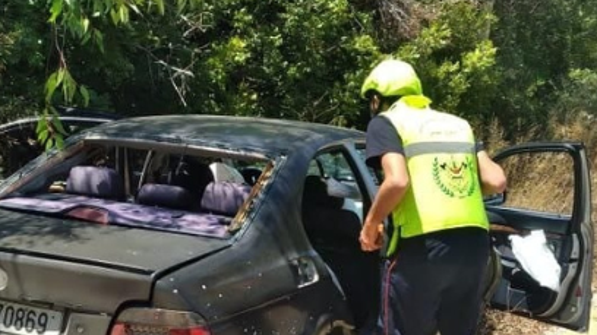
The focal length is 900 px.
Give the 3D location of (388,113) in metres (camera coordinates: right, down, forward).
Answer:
(0.41, -0.25, 4.16)

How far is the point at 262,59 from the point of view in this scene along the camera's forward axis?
28.2ft

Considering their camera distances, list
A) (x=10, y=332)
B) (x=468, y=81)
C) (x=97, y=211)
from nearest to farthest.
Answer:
(x=10, y=332) < (x=97, y=211) < (x=468, y=81)

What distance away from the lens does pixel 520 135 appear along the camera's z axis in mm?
12211

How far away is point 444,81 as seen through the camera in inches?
387

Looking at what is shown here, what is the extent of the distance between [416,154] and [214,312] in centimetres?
124

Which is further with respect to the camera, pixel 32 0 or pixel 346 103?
pixel 346 103

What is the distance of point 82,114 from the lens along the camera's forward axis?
5594 millimetres

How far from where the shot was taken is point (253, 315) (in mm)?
3578

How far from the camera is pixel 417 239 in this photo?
13.1 ft

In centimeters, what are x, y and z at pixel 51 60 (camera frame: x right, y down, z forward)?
(-183, -79, 675)

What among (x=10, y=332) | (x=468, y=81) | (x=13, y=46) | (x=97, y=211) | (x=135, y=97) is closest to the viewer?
(x=10, y=332)

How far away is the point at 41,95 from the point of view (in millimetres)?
6456

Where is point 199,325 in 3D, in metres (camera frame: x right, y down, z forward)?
(-0.36, 0.58, 3.30)

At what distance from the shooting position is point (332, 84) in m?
9.12

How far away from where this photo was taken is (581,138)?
1195cm

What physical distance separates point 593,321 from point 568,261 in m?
1.93

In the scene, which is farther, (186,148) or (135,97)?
(135,97)

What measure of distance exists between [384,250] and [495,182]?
62cm

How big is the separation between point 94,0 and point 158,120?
104 cm

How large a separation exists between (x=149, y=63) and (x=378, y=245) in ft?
13.5

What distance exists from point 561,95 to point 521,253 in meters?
7.82

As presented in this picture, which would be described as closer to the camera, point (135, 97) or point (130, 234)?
point (130, 234)
